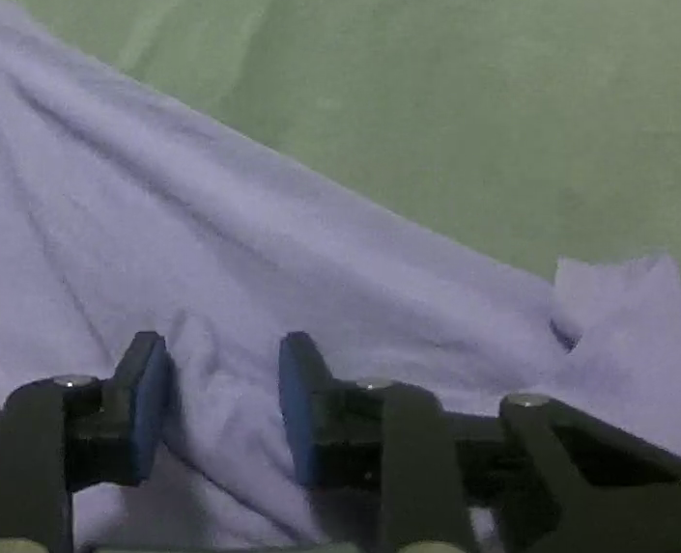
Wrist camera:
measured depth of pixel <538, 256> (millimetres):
175
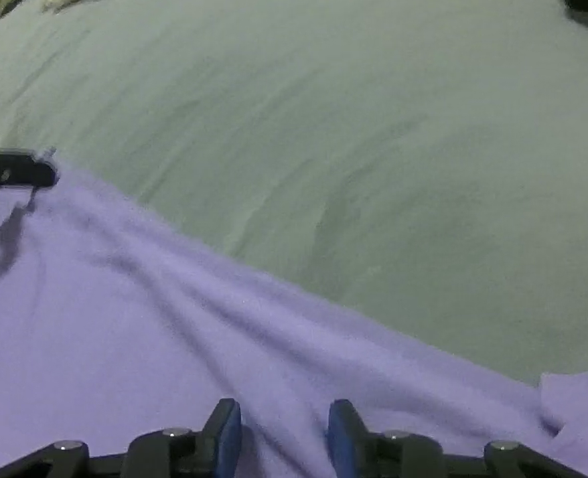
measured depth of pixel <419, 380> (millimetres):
158
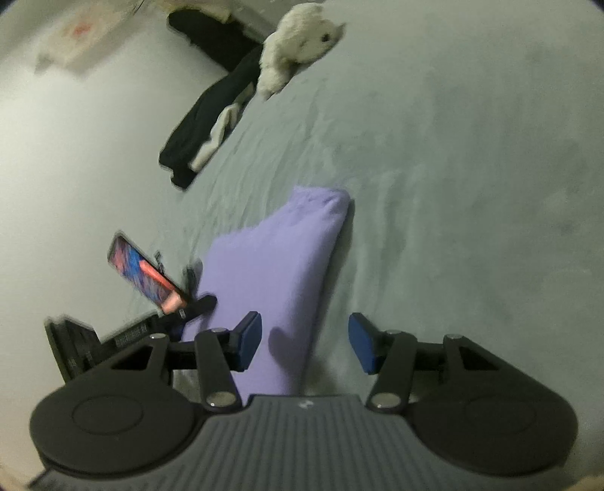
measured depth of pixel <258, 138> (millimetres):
488
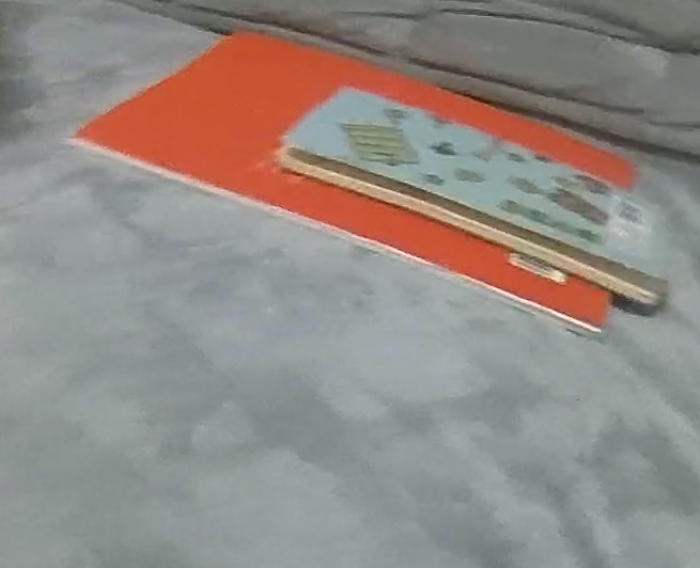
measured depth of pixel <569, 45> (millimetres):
414
